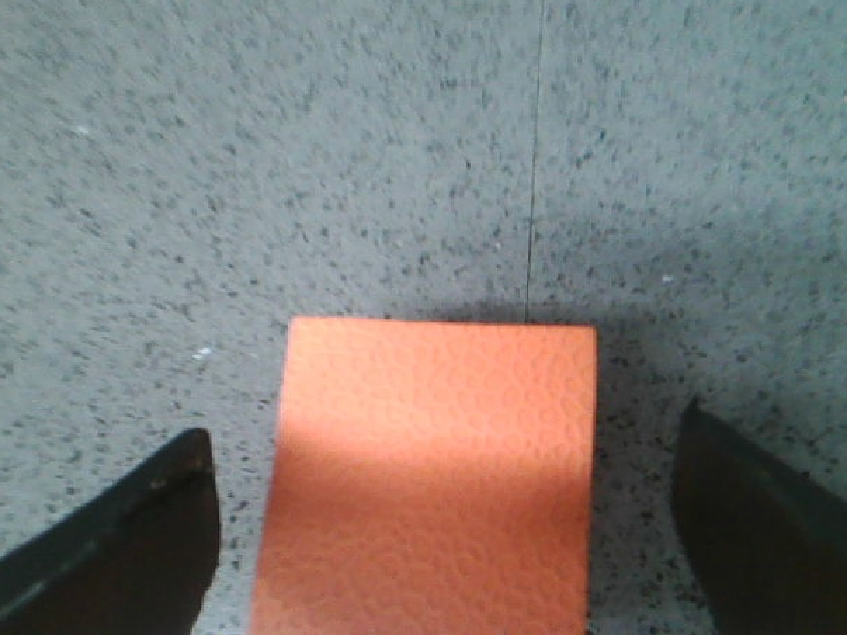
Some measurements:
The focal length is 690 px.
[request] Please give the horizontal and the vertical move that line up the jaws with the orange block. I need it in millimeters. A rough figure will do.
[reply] left by 4, then down by 10
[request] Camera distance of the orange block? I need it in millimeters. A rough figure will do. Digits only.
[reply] 124
